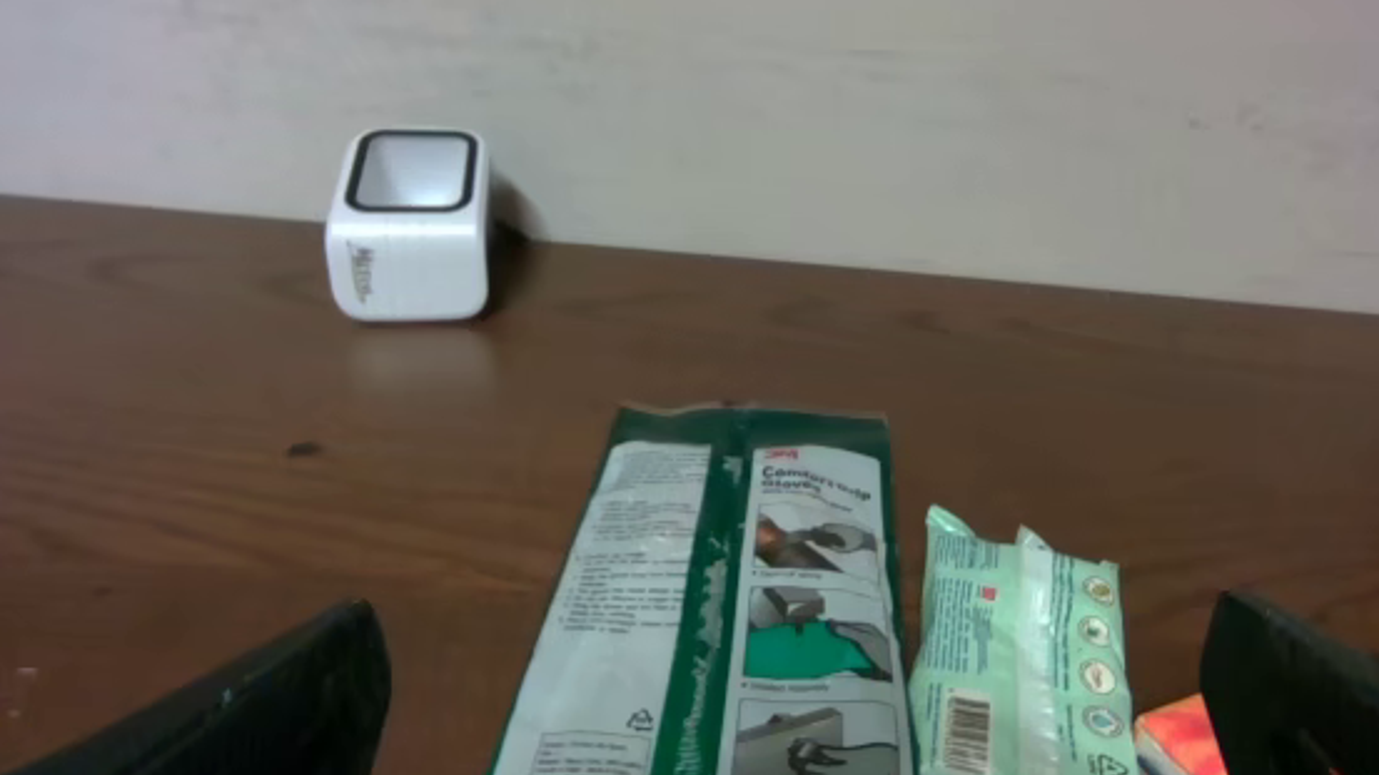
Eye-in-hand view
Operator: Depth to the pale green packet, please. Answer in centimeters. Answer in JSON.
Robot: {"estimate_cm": 28.4}
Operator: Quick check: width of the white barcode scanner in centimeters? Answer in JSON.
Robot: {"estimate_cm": 9.0}
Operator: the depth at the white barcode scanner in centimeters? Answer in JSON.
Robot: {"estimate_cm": 45.8}
